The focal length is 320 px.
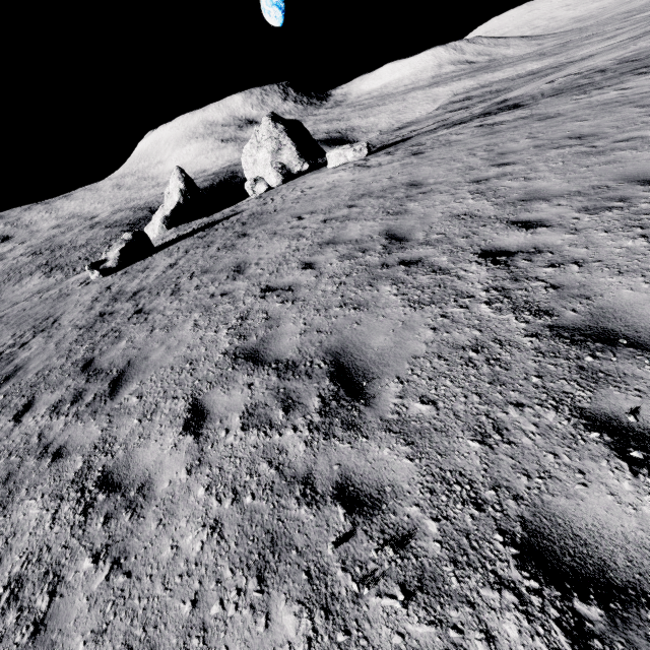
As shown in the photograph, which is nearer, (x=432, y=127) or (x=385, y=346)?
(x=385, y=346)

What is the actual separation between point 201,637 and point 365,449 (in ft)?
5.51

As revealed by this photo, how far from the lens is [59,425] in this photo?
4.91 meters

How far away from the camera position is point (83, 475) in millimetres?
3783

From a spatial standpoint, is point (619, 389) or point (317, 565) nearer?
point (317, 565)

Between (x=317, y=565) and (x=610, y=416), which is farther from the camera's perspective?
(x=610, y=416)

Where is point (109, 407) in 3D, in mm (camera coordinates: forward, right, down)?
(4855, -3224, 1237)

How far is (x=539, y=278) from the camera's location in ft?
13.4

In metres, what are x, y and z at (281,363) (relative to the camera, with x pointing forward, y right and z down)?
(4.37, -0.58, 0.51)

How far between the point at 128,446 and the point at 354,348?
3018 millimetres

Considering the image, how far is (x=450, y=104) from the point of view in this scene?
67688mm

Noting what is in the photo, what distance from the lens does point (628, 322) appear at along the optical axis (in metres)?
3.10

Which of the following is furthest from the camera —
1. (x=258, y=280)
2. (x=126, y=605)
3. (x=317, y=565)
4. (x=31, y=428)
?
(x=258, y=280)

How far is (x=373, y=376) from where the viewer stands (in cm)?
361

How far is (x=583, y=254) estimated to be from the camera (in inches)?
165

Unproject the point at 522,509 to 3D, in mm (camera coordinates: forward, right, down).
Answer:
(2152, 1308, 1221)

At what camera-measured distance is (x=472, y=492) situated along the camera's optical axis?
2332 mm

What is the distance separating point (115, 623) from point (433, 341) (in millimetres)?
3685

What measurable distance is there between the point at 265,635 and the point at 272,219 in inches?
495

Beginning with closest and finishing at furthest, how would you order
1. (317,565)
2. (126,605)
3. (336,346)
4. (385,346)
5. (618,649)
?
(618,649) < (317,565) < (126,605) < (385,346) < (336,346)

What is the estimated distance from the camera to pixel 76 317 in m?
10.3

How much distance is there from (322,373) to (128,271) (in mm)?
13785

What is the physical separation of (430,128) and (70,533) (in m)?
29.1
